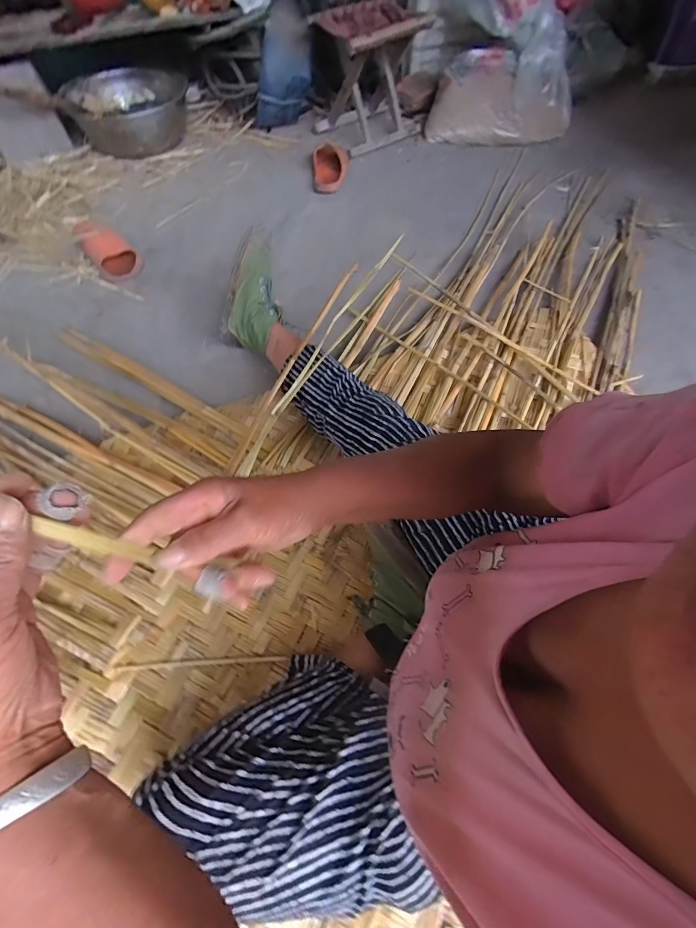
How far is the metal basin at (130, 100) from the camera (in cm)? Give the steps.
Edges: (57, 94), (186, 94)
True span ≈ 44.1 cm
Apparent span = 186 - 57 = 129 px
Focal length ≈ 380 px
Distance from the camera = focal length * true span / apparent span = 380 * 44.1 / 129 = 129.9 cm
